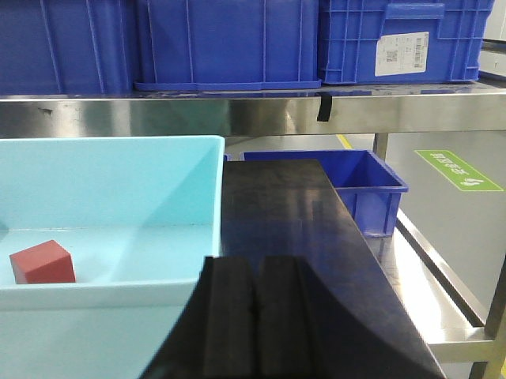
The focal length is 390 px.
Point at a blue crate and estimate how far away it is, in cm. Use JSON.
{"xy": [357, 51], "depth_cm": 73.4}
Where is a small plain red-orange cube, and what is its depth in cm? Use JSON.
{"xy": [44, 262], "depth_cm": 31.4}
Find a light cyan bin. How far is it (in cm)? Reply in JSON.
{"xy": [130, 204], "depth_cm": 42.0}
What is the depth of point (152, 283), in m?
0.20
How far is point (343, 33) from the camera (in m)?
0.72
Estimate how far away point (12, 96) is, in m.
0.61
